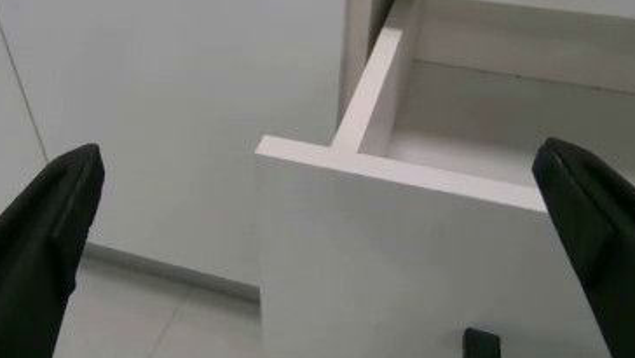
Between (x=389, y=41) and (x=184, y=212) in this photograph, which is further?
(x=184, y=212)

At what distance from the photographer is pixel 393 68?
48.1cm

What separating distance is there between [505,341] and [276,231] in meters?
0.152

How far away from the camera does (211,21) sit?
530mm

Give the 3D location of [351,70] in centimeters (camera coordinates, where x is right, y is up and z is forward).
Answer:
(3.0, 9.8, 52.9)

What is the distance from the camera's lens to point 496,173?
0.565m

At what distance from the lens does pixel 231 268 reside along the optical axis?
0.729 metres

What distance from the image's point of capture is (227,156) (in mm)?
621

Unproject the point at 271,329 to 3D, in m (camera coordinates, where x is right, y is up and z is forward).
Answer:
(-0.033, -0.104, 0.391)

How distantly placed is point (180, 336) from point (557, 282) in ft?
1.922

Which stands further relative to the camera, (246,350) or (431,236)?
(246,350)

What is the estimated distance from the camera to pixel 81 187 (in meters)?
0.111

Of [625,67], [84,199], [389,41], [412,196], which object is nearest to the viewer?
[84,199]

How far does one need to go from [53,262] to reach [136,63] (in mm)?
518

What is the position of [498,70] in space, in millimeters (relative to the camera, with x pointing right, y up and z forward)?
(208, 125, 680)

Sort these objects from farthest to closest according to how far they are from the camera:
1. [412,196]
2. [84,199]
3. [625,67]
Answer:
1. [625,67]
2. [412,196]
3. [84,199]

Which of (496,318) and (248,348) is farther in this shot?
(248,348)

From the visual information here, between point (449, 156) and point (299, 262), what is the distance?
0.279 metres

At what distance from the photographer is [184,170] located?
650 mm

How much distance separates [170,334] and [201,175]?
0.858ft

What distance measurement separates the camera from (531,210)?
0.276 m

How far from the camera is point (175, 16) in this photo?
536 mm

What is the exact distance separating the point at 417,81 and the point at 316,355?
366mm
